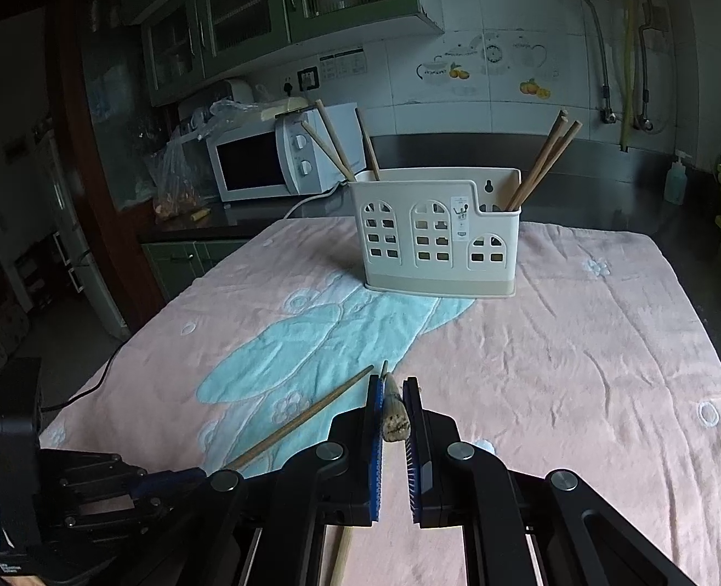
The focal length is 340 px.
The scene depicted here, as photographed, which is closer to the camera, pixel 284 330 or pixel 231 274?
pixel 284 330

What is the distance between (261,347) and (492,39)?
1076 mm

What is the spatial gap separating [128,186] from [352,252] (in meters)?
1.215

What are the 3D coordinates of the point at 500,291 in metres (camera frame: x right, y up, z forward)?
(0.166, 0.003, 0.378)

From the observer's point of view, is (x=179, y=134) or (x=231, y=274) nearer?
(x=231, y=274)

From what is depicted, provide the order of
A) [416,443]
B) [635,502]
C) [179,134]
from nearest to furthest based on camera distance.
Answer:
1. [416,443]
2. [635,502]
3. [179,134]

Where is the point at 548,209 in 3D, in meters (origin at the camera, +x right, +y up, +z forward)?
(0.406, 0.185, 0.639)

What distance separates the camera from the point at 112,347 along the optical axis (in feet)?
5.326

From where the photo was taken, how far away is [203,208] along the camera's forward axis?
109.9 cm

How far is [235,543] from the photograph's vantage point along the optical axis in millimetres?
51

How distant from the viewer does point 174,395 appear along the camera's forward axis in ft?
1.077

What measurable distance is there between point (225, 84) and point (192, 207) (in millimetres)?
486

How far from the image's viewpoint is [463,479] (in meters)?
0.066

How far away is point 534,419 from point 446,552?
0.427ft

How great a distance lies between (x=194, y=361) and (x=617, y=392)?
457mm

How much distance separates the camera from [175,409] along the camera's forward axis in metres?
0.311

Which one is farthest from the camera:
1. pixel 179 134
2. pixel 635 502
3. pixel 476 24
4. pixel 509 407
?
pixel 179 134

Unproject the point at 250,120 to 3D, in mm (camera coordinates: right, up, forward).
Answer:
(-347, 529, 911)

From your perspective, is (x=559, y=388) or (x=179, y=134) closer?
(x=559, y=388)

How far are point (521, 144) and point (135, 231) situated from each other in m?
1.457

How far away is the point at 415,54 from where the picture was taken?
35.52 inches

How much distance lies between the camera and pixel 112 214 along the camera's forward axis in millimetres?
1026

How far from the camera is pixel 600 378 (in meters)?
0.247
